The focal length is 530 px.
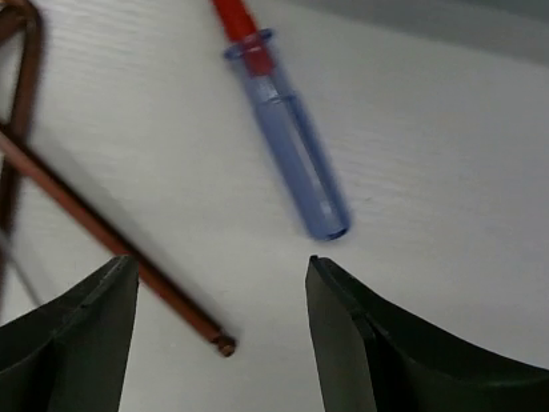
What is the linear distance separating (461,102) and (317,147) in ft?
0.250

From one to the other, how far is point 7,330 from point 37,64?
0.532 ft

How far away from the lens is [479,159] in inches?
10.31

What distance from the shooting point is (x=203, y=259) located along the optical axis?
240 millimetres

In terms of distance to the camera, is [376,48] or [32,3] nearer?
[32,3]

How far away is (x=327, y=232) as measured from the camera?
0.239m

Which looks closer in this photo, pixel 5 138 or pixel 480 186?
pixel 5 138

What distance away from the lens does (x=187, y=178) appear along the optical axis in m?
0.236

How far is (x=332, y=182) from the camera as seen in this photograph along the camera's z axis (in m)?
0.240

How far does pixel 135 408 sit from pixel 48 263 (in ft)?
0.259

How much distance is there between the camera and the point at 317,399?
10.11 inches

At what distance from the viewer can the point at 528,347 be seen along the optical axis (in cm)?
27.5

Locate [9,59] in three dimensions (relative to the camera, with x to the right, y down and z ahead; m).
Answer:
(-0.115, -0.064, 0.215)

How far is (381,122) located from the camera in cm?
25.1

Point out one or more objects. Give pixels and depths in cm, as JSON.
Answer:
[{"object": "red-collared blue screwdriver", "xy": [284, 139], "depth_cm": 22.9}]

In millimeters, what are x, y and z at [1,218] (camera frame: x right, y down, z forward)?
(-119, 5, 218)

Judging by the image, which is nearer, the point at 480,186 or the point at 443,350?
the point at 443,350

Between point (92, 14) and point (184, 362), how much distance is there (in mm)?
163
